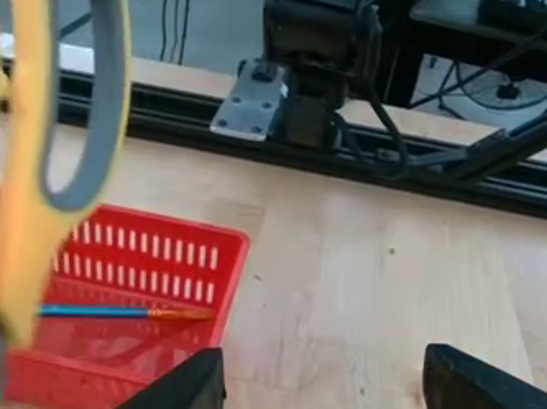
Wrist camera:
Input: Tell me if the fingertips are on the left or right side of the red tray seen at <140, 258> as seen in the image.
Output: Right
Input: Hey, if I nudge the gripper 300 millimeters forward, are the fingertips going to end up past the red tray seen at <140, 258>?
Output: Yes
